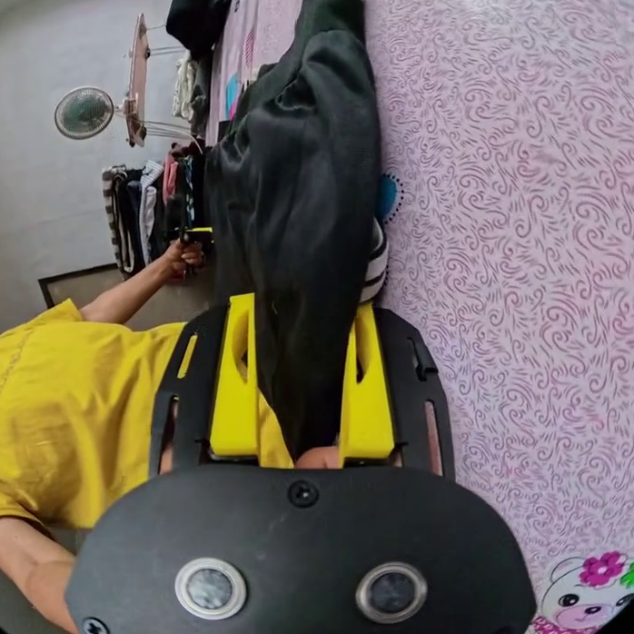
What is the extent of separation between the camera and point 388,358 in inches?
3.42

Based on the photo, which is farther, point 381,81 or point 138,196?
point 138,196

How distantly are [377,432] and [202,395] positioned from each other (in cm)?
5.2

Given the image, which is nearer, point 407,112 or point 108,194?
point 407,112

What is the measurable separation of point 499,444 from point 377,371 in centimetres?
6.8

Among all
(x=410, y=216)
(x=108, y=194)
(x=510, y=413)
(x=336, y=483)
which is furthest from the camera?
(x=108, y=194)

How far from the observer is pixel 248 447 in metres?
0.060

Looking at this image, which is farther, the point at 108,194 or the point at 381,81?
the point at 108,194

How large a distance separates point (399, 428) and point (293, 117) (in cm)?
15.5

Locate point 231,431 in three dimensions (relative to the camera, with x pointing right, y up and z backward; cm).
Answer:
(-2.3, -3.2, -6.3)

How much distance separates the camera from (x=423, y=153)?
9.1 centimetres

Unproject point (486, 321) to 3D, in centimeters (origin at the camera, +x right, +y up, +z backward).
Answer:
(6.6, -0.3, -8.7)

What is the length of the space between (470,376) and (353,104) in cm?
12.7

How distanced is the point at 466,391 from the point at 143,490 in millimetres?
118

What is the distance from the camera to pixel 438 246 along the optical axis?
10.0cm

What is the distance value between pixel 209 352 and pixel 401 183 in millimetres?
112

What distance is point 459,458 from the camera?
10.2 cm

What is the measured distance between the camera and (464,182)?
3.16 inches

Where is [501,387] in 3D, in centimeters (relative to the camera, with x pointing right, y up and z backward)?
(7.3, -2.9, -8.3)

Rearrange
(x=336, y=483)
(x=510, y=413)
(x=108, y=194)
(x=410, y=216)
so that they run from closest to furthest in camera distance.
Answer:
(x=336, y=483), (x=510, y=413), (x=410, y=216), (x=108, y=194)

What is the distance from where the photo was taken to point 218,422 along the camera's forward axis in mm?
65

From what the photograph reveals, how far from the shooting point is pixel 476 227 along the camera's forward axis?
8.2 centimetres

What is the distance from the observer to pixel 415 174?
99 mm
